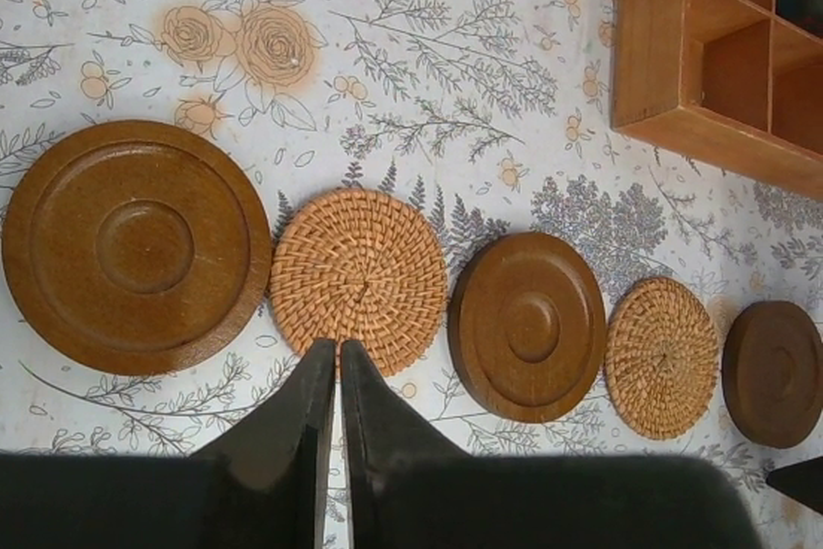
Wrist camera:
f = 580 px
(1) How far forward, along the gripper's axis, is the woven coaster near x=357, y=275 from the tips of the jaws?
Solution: 106 millimeters
